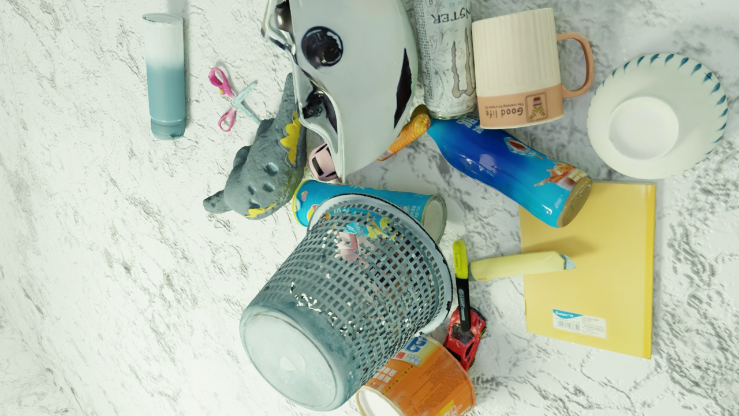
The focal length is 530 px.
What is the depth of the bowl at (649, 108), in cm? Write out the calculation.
Opposite edges: (587, 115), (727, 115)
Real span parallel to the image plane ≈ 12.8 cm
Span in the image = 727 - 587 = 140 px
Distance = focal length * real span / span in the image = 530 * 12.8 / 140 = 48.5 cm
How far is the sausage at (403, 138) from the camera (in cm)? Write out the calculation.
Opposite edges: (379, 161), (429, 116)
Real span parallel to the image plane ≈ 8.2 cm
Span in the image = sqrt((429 - 379)^2 + (161 - 116)^2) = 67 px
Distance = focal length * real span / span in the image = 530 * 8.2 / 67 = 64.9 cm
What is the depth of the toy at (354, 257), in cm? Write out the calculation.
Opposite edges: (341, 231), (382, 300)
Real span parallel to the image plane ≈ 12.1 cm
Span in the image = sqrt((382 - 341)^2 + (300 - 231)^2) = 80 px
Distance = focal length * real span / span in the image = 530 * 12.1 / 80 = 80.2 cm
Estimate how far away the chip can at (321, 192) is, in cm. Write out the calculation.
Opposite edges: (291, 199), (446, 220)
Real span parallel to the image plane ≈ 21.4 cm
Span in the image = sqrt((446 - 291)^2 + (220 - 199)^2) = 156 px
Distance = focal length * real span / span in the image = 530 * 21.4 / 156 = 72.7 cm
